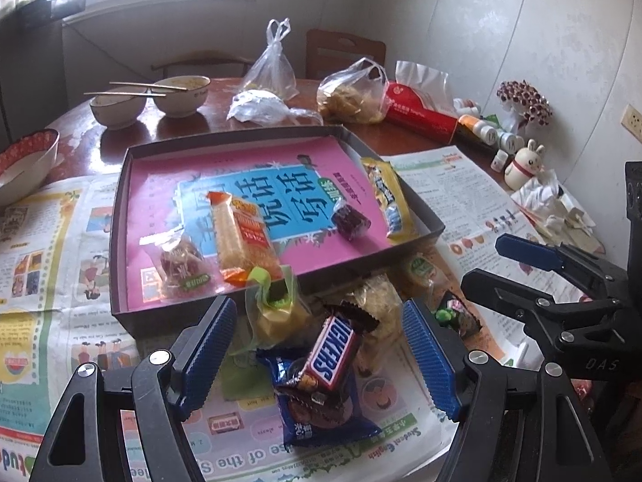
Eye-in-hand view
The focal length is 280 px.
In the depth comparison of the shallow box and the blue cookie packet, the closer one is the blue cookie packet.
The scene depth at the yellow bar is 28.3 cm.
From the camera's viewpoint, the farther of the orange cracker pack and the dark candy is the dark candy.
Measured in 3D, the distance from the dark candy @ column 351, row 221 to the orange cracker pack @ column 244, row 236 is 10.0 cm.
The longest visible dimension of the dark candy is 3.8 cm.
The dark candy measures 2.7 cm across.
